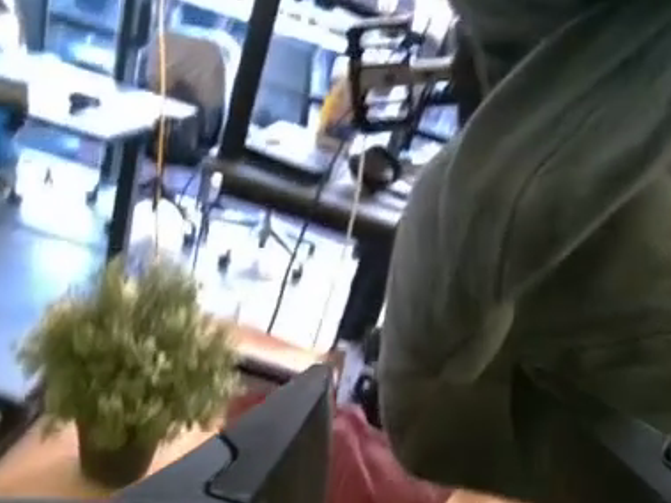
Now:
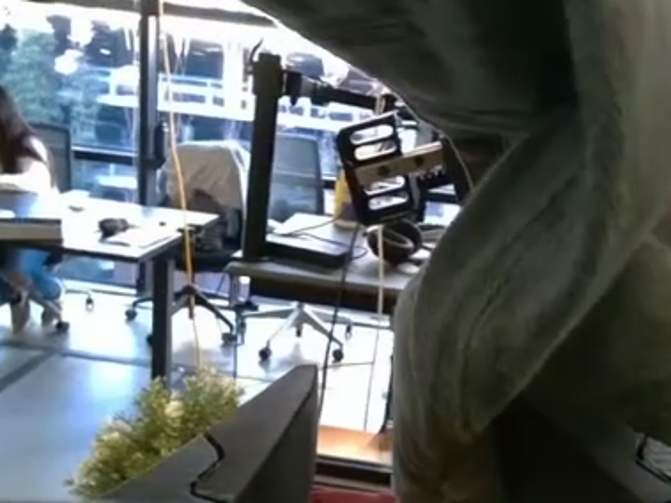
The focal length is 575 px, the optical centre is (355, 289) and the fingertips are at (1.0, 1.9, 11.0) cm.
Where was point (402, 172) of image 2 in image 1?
[408, 82]
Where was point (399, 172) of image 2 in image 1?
[404, 82]
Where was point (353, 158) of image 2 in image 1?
[359, 60]
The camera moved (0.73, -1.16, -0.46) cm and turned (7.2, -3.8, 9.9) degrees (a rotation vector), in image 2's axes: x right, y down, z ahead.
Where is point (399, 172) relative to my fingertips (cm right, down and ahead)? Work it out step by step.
Same point in image 1: (404, 82)
Lens distortion: small, but there's too little parallax to triangulate reliably
Depth by eye ≈ 31.9 cm
Right of the camera = (x - centre x) * depth / focal length = (399 - 355) * 31.9 / 575 = 2.4 cm
Down from the camera = (y - centre y) * depth / focal length = (172 - 289) * 31.9 / 575 = -6.5 cm
From the fingertips = (right, down, depth) - fingertips = (2.4, -6.5, 31.9) - (1.0, 1.9, 11.0) = (1.4, -8.4, 20.9) cm
Would closing now pinch that exact spot? no
